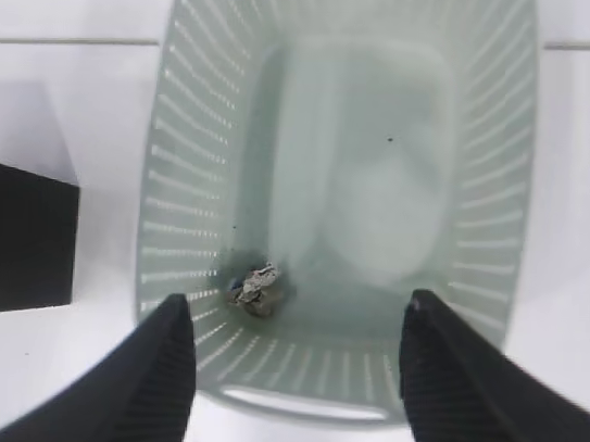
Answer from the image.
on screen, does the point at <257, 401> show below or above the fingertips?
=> below
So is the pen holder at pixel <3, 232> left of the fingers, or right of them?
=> left
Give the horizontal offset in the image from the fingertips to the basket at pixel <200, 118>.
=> left: 2 inches
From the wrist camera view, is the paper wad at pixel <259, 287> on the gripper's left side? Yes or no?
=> yes
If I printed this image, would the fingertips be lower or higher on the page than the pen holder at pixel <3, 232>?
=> lower
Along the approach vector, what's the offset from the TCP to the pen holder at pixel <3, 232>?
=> 5 inches
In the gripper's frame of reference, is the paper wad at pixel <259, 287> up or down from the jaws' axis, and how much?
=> down: 4 inches
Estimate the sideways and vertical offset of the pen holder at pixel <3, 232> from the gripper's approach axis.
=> left: 5 inches, down: 2 inches
